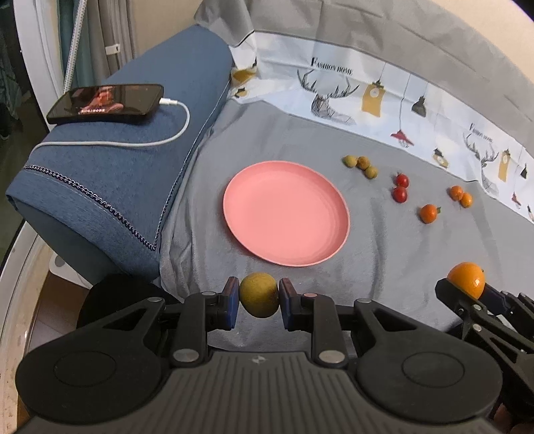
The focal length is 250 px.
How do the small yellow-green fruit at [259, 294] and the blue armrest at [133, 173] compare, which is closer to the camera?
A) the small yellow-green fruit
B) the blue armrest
A) the small yellow-green fruit

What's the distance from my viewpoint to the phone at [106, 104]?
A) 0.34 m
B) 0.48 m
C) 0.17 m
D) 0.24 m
D) 0.24 m

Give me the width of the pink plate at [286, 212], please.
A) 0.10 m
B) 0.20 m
B) 0.20 m

